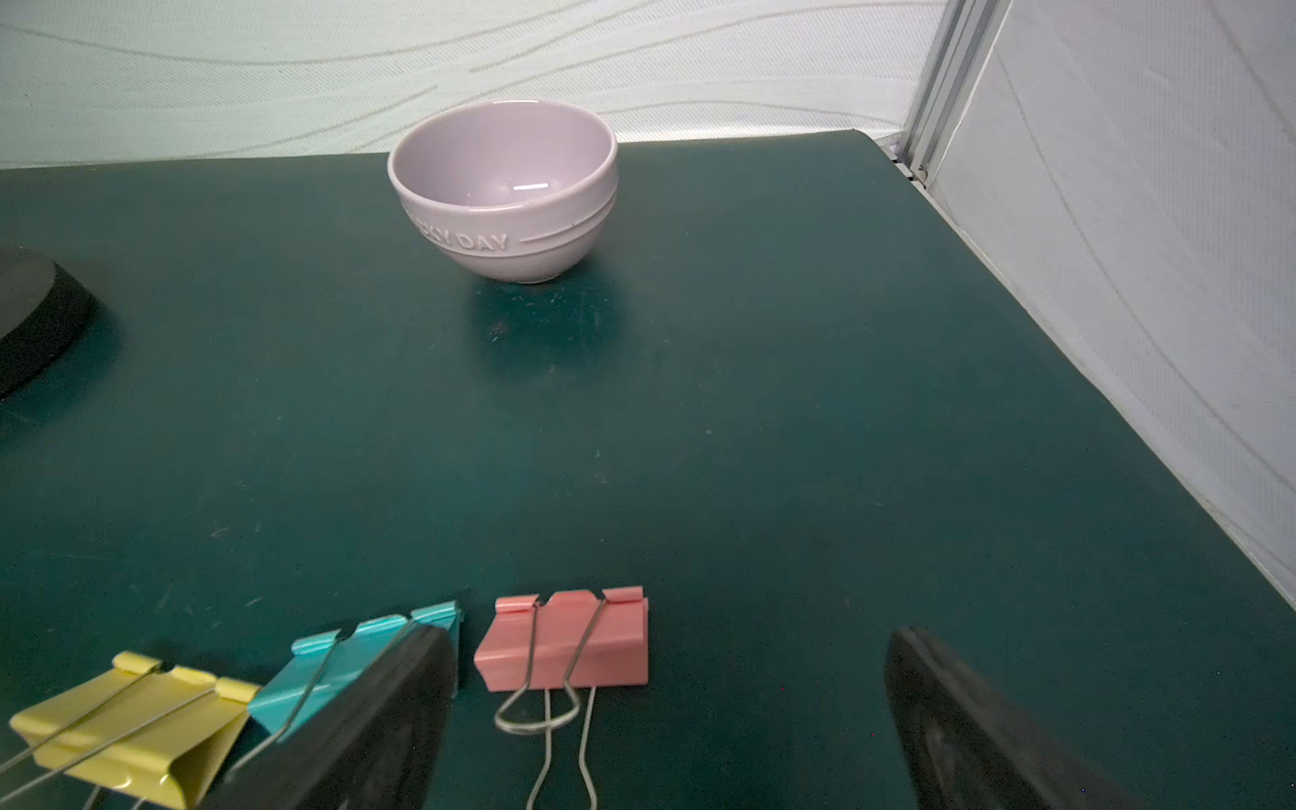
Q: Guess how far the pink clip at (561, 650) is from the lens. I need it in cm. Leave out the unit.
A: 14.7
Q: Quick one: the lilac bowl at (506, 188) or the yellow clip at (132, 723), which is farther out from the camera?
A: lilac bowl
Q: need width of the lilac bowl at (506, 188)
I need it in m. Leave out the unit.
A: 0.110
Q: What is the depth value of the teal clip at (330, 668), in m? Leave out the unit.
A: 0.146
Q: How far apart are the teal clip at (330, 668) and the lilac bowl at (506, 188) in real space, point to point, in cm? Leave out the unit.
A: 25.8
